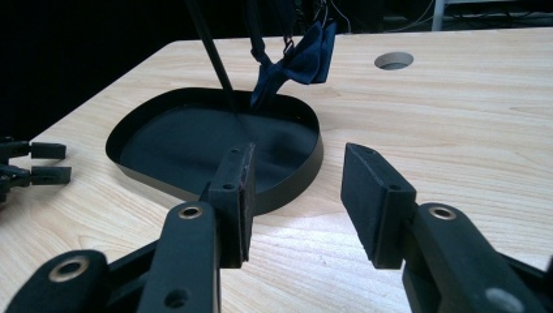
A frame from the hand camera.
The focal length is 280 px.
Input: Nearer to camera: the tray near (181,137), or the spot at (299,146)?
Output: the spot at (299,146)
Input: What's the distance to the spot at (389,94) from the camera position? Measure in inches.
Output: around 13.1in
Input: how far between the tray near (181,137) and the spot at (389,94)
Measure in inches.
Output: around 10.5in
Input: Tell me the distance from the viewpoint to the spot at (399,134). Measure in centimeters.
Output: around 28.3cm
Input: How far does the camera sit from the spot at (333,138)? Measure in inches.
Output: around 12.0in
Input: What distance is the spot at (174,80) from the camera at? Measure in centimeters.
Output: around 52.9cm
